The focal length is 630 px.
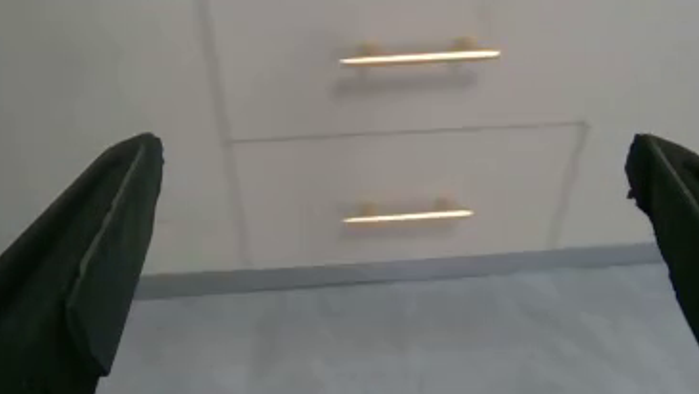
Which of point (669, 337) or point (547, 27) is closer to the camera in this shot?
point (547, 27)

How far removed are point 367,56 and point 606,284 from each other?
50.0 cm

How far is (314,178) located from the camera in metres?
0.671

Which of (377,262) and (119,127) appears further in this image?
(377,262)

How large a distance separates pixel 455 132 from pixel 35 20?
1.321ft

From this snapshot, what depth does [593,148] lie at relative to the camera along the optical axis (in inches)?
26.87

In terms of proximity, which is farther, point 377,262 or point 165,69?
point 377,262

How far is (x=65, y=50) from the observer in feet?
1.789

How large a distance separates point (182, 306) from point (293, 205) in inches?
9.76

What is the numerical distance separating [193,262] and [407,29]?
14.78 inches

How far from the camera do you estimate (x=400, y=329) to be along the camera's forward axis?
80.6 cm

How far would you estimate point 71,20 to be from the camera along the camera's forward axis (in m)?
0.526

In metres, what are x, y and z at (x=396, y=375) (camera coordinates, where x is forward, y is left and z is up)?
(0.764, -0.056, -0.213)

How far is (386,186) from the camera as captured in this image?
687 millimetres

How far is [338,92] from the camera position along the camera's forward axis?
23.57 inches

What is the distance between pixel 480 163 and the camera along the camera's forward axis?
0.679 meters

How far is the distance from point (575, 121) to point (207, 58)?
38.0 centimetres

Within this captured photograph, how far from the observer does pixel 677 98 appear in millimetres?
649

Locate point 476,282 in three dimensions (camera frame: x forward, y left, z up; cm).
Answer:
(85.7, -17.2, -11.5)

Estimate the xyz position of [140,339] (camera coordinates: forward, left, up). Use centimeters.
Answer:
(80.3, 26.4, -17.9)

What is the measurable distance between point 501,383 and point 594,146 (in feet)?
0.986
